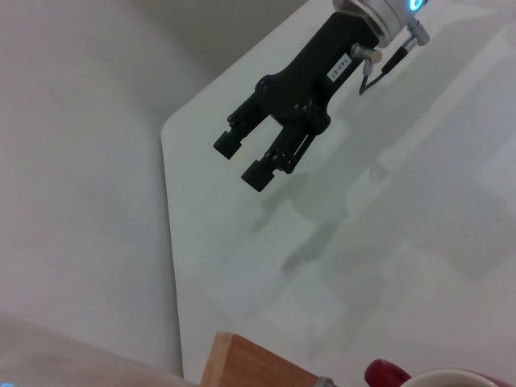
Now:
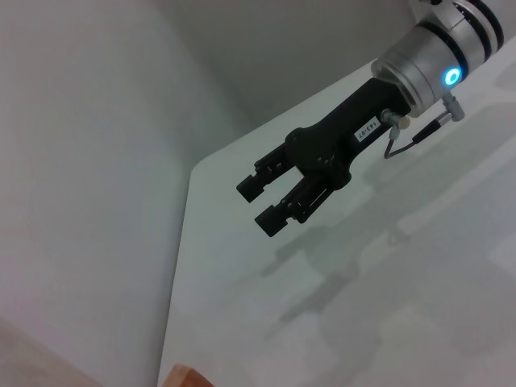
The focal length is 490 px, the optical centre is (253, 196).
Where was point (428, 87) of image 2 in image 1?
[394, 15]
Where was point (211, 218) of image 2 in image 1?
[182, 175]
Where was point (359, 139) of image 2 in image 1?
[333, 79]
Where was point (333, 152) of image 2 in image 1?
[309, 97]
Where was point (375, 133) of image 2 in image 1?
[347, 70]
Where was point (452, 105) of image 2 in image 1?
[417, 29]
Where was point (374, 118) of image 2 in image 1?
[345, 55]
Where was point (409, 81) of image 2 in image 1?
[374, 11]
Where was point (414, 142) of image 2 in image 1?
[383, 73]
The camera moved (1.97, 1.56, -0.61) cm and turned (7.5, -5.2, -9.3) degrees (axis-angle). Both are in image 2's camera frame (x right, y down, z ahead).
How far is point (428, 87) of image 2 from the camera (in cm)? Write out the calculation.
Match in image 1: (394, 15)
Lens distortion: small
With the camera's turn undone = (394, 15) rotated by (-7.5, 5.2, 9.3) degrees = (460, 108)
Shift in x = 460 − 428 = 32 px
Pixels from centre = 460 − 253 = 207 px
Depth = (focal length × move right − pixels from centre × move ahead) / shift = (490 × 1.97 − 207 × (-0.61)) / 32 = (965.3 − (-126.27)) / 32 = 1091.57 / 32 = 34.1 cm
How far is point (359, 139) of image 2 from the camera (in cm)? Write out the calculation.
Match in image 1: (333, 79)
Lens distortion: small
With the camera's turn undone = (333, 79) rotated by (-7.5, 5.2, 9.3) degrees = (390, 161)
Shift in x = 390 − 359 = 31 px
Pixels from centre = 390 − 253 = 137 px
Depth = (focal length × move right − pixels from centre × move ahead) / shift = (490 × 1.97 − 137 × (-0.61)) / 31 = (965.3 − (-83.57)) / 31 = 1048.87 / 31 = 33.8 cm
